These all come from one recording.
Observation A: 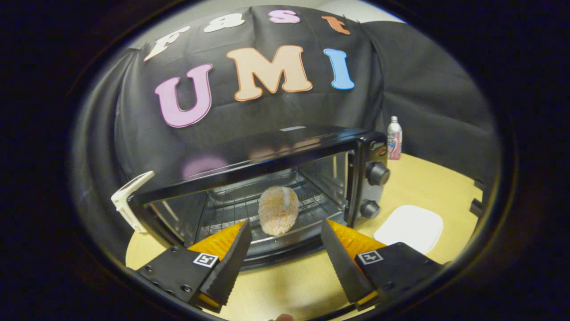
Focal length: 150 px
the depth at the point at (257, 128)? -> Roughly 592mm.
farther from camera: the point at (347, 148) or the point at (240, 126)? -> The point at (240, 126).
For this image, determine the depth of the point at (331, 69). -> Roughly 560mm.
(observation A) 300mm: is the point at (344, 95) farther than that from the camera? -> Yep.
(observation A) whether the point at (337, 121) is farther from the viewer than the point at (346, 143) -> Yep.
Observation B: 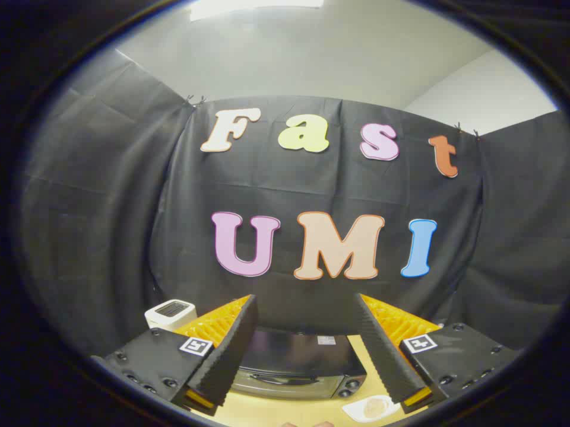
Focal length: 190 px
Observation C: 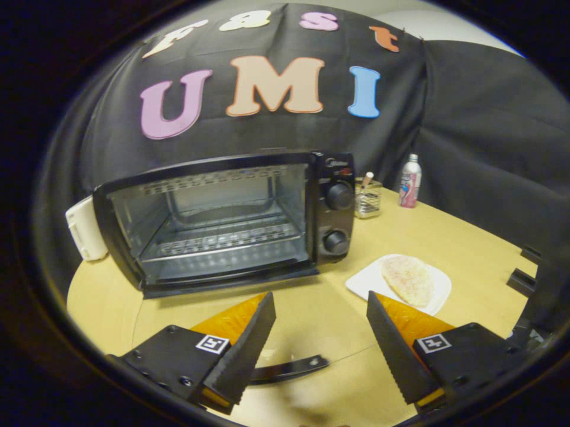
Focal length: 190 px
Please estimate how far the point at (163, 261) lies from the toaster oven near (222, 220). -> Roughly 174mm.
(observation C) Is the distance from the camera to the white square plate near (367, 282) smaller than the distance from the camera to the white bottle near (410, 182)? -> Yep.
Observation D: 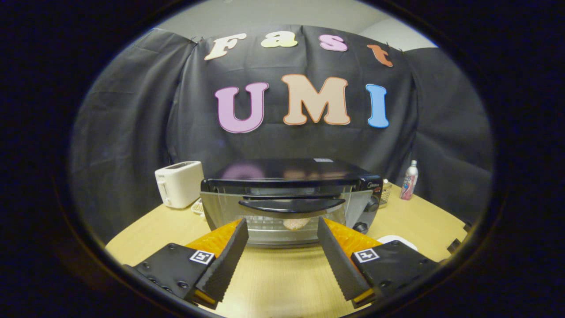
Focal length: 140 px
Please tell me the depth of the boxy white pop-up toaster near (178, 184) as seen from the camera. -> Roughly 389mm.
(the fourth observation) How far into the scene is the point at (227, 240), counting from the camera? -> Roughly 94mm.
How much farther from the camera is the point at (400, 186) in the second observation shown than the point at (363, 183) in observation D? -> 516mm.
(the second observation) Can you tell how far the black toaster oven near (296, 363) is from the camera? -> Roughly 390mm.
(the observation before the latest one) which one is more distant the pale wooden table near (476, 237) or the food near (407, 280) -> The pale wooden table.
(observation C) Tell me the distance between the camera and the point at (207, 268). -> Roughly 252mm.
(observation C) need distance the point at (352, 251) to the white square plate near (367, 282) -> Roughly 102mm.
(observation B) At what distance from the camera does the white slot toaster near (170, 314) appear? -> Roughly 542mm.
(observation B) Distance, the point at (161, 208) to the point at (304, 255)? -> Roughly 769mm.
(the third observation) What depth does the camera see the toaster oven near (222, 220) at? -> Roughly 396mm.
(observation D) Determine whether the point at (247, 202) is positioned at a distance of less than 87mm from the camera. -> Nope.
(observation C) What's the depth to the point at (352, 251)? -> Roughly 347mm.
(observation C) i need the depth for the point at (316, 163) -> Roughly 216mm.
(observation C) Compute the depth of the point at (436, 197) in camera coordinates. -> Roughly 754mm.
